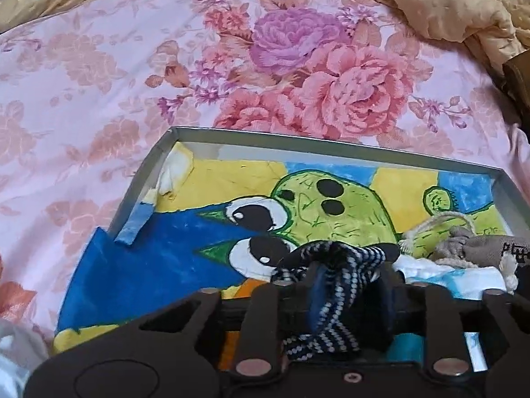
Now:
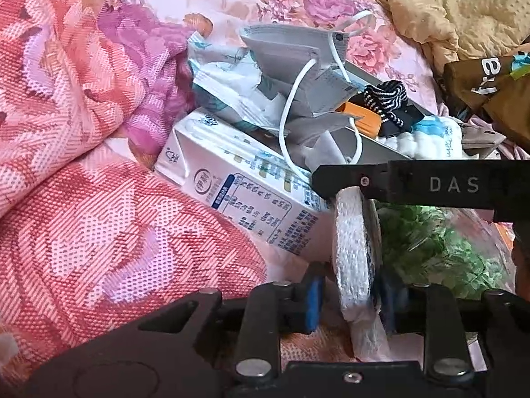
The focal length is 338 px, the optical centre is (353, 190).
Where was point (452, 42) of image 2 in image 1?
[503, 26]
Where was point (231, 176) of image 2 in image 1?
out of view
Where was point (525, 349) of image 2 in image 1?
on the gripper
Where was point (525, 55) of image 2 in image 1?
out of view
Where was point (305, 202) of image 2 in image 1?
out of view
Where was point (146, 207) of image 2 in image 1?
out of view
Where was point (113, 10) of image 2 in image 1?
out of view
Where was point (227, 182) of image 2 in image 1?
out of view
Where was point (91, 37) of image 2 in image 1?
out of view
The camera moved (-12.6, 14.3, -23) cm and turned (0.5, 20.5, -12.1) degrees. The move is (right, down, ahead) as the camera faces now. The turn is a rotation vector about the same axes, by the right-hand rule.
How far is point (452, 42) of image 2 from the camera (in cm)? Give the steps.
Match in image 1: (503, 26)
Lens distortion: too large to triangulate
Depth ~ 72.4 cm
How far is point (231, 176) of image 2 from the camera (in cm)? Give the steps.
Match in image 1: out of view, so can't triangulate
Depth ~ 16.4 cm
